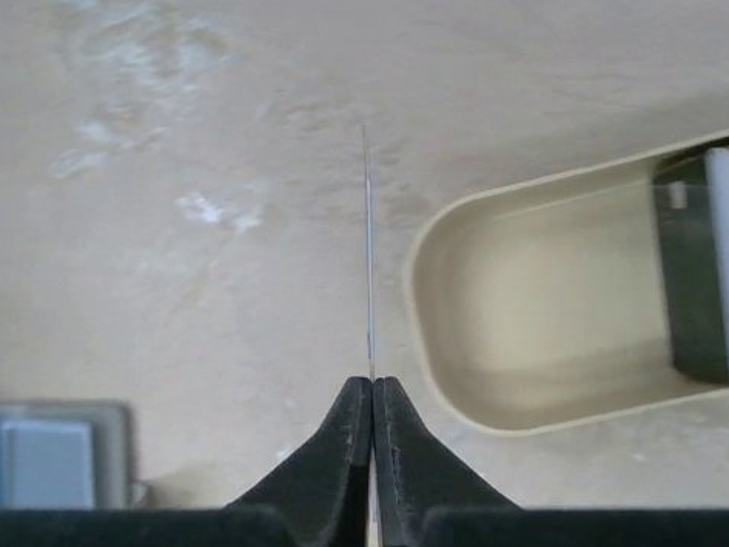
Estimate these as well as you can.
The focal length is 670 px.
distance camera the surface at (x=312, y=201)
Give it in metres.

0.333 metres

I'm trying to figure out how much farther back the surface at (x=282, y=321) is than the surface at (x=319, y=453). Any idea (metres)?

0.240 metres

How far from the surface at (x=312, y=201) is the surface at (x=161, y=250) (metres)?

0.084 metres

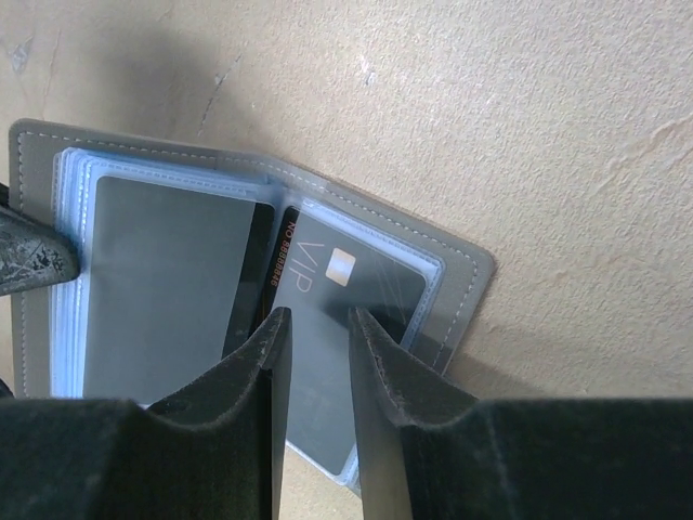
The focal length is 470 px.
distance camera the surface at (x=331, y=492)
Give it in metres.

0.187 metres

I'm trying to figure out how much farther back the surface at (x=145, y=193) is than the surface at (x=536, y=65). Any idea (metres)?

0.020 metres

How far from the surface at (x=331, y=492) is the surface at (x=536, y=65) (metres)?

0.166 metres

